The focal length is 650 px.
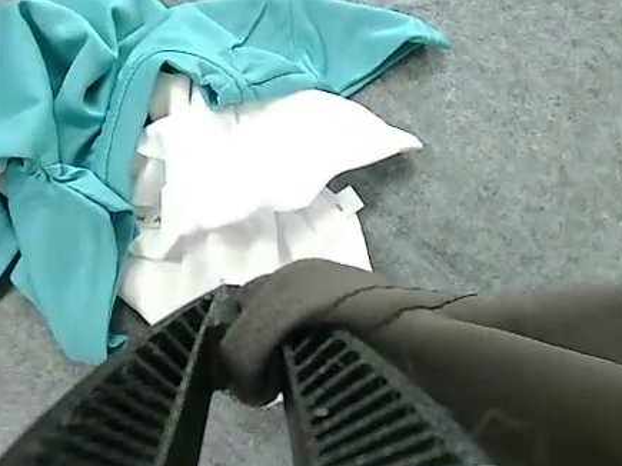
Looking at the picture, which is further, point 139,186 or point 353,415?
point 139,186

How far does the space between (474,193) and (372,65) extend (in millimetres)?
94

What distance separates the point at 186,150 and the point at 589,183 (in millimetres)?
225

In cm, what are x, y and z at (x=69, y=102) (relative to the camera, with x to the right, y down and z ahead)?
(-12.2, -6.6, 32.2)

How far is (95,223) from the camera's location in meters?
0.316

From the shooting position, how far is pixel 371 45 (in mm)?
375

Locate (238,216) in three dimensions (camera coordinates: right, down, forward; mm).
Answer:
(-35, -8, 314)

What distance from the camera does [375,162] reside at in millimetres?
373

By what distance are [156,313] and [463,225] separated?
0.174 m

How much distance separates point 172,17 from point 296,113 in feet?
0.283

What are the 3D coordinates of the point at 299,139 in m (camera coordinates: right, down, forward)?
(-0.006, -0.051, 0.352)

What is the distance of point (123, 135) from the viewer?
0.321 meters

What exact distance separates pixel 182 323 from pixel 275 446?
23.2 cm

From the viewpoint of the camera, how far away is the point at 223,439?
33.4 centimetres

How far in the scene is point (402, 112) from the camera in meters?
0.381

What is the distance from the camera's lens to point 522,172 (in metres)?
0.374

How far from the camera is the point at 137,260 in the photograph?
1.131 feet

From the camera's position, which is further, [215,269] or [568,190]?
[568,190]

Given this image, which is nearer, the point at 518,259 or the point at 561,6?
the point at 518,259

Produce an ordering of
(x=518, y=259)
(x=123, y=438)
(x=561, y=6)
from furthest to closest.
(x=561, y=6) > (x=518, y=259) > (x=123, y=438)

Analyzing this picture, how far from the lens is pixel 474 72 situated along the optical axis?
0.388 m

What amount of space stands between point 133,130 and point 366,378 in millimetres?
248

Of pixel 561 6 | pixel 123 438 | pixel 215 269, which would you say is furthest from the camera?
pixel 561 6
